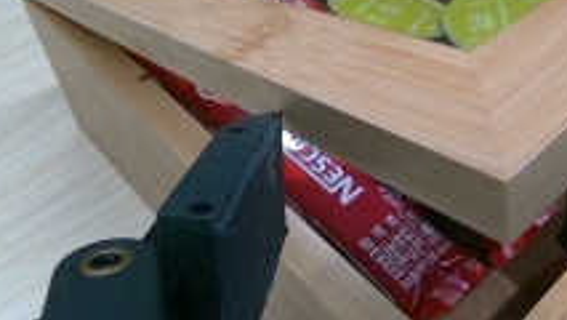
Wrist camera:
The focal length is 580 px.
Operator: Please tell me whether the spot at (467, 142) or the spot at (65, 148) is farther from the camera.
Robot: the spot at (65, 148)
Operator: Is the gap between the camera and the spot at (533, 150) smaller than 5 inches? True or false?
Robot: true
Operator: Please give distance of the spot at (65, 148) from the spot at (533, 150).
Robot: 10.0 inches
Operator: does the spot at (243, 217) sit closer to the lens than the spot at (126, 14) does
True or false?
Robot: true
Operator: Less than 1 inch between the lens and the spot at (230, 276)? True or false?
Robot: false
